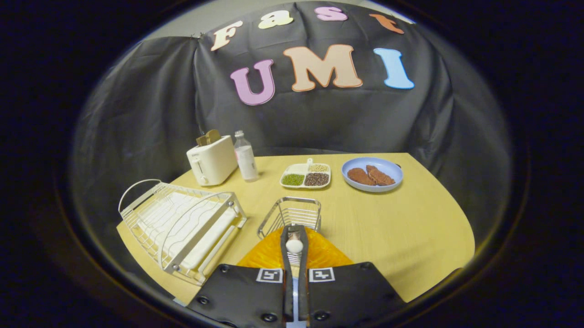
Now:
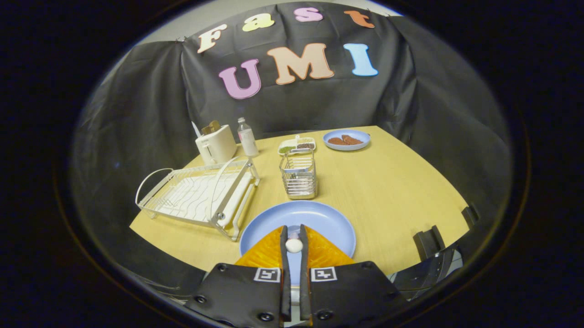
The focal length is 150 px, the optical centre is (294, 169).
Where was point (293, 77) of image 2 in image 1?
[312, 84]
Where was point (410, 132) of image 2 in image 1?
[442, 162]
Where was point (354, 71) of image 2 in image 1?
[386, 81]
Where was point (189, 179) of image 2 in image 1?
[175, 195]
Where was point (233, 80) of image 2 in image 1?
[245, 83]
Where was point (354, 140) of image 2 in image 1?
[382, 176]
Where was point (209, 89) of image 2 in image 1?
[219, 92]
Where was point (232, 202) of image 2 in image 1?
[204, 243]
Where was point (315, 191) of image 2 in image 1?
hidden
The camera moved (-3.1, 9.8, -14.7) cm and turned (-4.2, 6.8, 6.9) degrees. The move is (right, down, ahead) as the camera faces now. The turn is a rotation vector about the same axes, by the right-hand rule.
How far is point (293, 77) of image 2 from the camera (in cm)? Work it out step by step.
Match in image 1: (312, 84)
Lens distortion: too large to triangulate
Estimated depth ≈ 75.6 cm
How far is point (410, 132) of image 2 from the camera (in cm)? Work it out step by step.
Match in image 1: (442, 162)
Lens distortion: too large to triangulate
Estimated depth ≈ 81.9 cm
